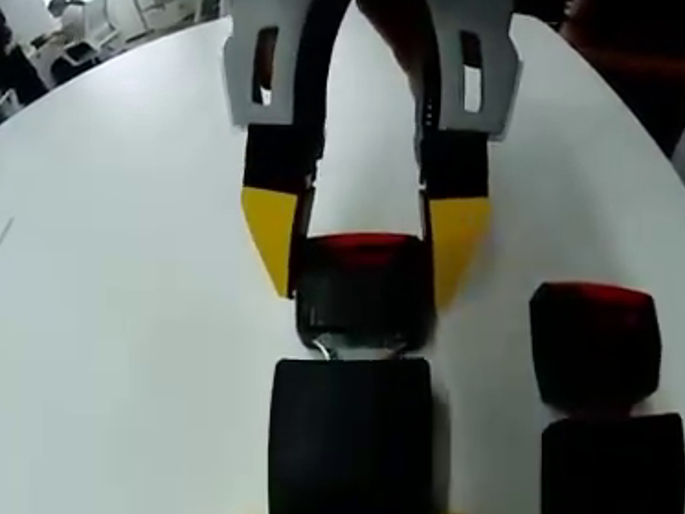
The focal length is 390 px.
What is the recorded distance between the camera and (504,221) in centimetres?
18.6

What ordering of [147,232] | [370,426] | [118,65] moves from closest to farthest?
[370,426] → [147,232] → [118,65]

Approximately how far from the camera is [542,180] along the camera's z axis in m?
0.202

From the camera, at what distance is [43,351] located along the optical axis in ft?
0.582

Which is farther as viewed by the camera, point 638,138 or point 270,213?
point 638,138

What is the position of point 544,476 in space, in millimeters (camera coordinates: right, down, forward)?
(67, 69, 99)

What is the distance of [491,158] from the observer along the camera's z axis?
217mm

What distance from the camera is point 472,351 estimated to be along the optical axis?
0.146 metres

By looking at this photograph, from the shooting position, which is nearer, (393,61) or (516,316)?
(516,316)

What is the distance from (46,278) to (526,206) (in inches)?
12.02

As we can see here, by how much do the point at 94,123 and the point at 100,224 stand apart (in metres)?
0.213

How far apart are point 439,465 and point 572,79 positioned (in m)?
0.335

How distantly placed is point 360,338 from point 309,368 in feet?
0.081

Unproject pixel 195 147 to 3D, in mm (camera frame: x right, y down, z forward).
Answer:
(-107, -84, 267)

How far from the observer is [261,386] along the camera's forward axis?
0.149 m

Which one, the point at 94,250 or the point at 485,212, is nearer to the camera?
the point at 485,212

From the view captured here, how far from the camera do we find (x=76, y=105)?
44.1 centimetres

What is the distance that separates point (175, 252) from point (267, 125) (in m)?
0.109

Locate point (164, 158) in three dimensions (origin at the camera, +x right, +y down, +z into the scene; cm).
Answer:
(-13.2, -7.9, 26.7)

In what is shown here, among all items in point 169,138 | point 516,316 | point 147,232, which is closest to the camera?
point 516,316

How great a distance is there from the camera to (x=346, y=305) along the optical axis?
5.38 inches

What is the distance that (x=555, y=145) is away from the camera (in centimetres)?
22.1

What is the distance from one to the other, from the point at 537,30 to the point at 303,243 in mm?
423
